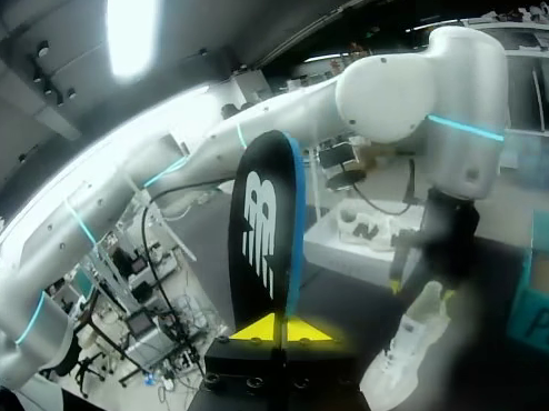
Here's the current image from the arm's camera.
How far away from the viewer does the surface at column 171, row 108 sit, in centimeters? Close to 417.3 cm.
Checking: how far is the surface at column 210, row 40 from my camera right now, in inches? 143.8 in from the camera.
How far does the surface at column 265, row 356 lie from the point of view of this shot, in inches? Around 2.7 in.
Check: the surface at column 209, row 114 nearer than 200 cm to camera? no
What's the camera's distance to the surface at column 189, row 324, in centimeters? It's about 185.3 cm away.
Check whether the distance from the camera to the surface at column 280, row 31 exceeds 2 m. yes
